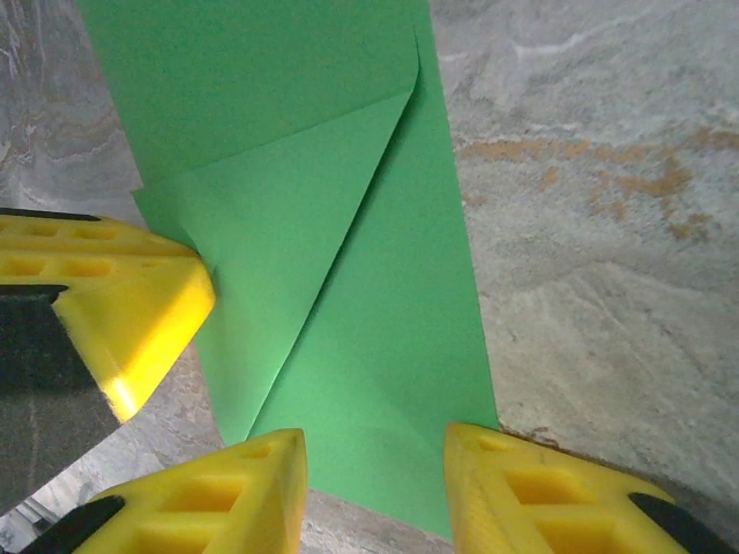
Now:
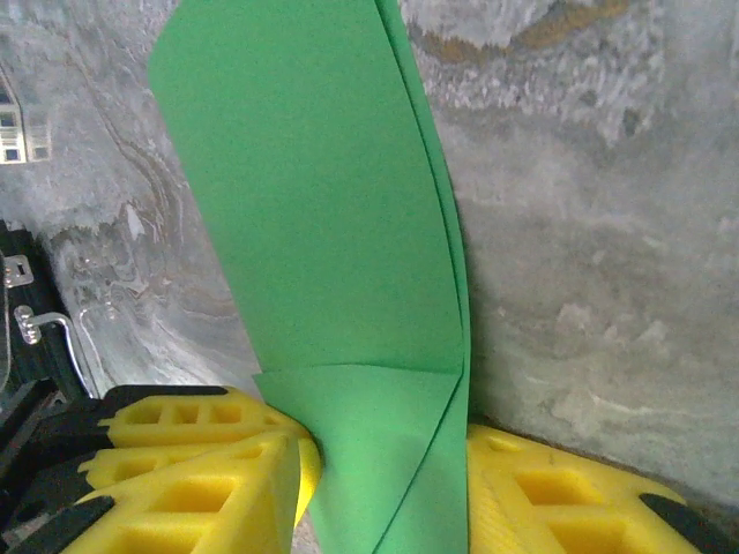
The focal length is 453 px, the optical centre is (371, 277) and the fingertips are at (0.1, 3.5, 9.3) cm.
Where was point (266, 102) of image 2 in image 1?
out of view
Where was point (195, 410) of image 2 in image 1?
[54, 229]
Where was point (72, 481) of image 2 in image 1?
out of view
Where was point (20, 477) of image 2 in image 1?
out of view
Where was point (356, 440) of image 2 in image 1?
[259, 247]
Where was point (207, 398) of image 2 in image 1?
[71, 222]
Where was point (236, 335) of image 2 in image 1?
[115, 165]
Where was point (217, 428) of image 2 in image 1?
[80, 241]
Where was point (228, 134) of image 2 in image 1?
out of view
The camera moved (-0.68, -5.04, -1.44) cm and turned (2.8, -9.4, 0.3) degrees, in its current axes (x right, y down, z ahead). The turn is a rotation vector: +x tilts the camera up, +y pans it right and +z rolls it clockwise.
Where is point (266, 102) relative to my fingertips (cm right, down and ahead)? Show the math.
Match in image 1: out of view, so can't triangulate
Depth: about 11.6 cm
Right of the camera = (x - centre x) * depth / focal length = (266 - 371) * 11.6 / 453 = -2.7 cm
Down from the camera = (y - centre y) * depth / focal length = (102 - 277) * 11.6 / 453 = -4.5 cm
Offset = (right, down, depth) - fingertips = (-2.7, -4.5, 11.6) - (0.1, 3.5, 9.3) = (-2.8, -8.0, 2.3) cm
Between the fingers? no
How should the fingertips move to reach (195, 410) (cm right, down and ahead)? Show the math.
Match in image 1: (54, 229)
Lens distortion: small
With the camera's turn undone = (54, 229) rotated by (-2.8, 9.4, -0.3) degrees = (155, 256)
Parallax in y = 256 - 410 = -154 px
Pixels from centre = 256 - 277 = -21 px
Depth = (focal length * move down - pixels from centre * move ahead) / parallax = (453 * (-5.04) - (-21) * (-1.44)) / (-154) = (-2283.12 - 30.24) / (-154) = -2313.36 / (-154) = 15.0 cm
Right of the camera = (x - centre x) * depth / focal length = (195 - 371) * 15.0 / 453 = -5.8 cm
Down from the camera = (y - centre y) * depth / focal length = (410 - 277) * 15.0 / 453 = 4.4 cm
Offset = (right, down, depth) - fingertips = (-5.8, 4.4, 15.0) - (0.1, 3.5, 9.3) = (-5.9, 0.9, 5.7) cm
Between the fingers? no
